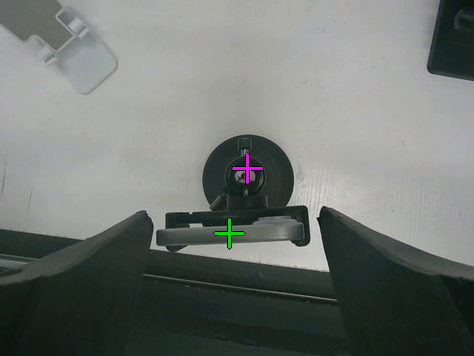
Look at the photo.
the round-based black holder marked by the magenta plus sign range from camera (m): 0.191
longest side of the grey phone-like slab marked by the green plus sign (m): 0.074
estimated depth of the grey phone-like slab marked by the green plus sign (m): 0.141
